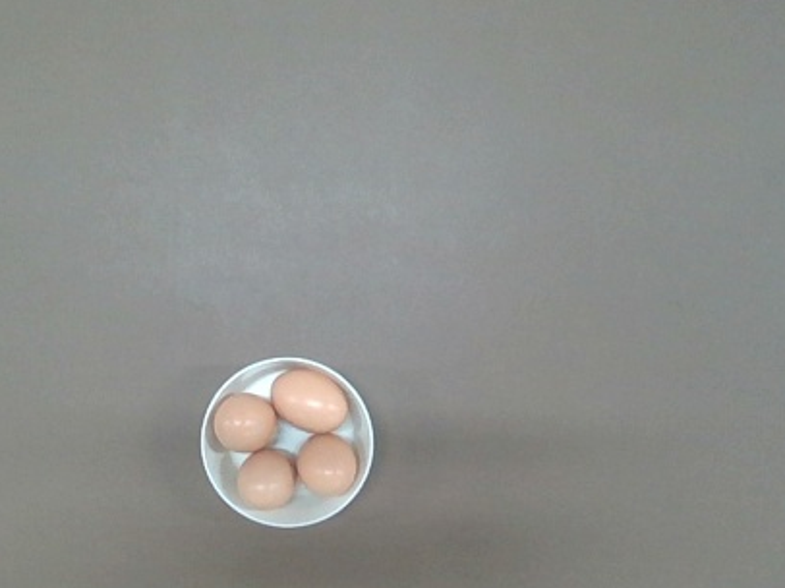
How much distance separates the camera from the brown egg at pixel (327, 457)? Roughly 52.0 cm
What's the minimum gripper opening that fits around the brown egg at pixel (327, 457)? Roughly 4.0 cm
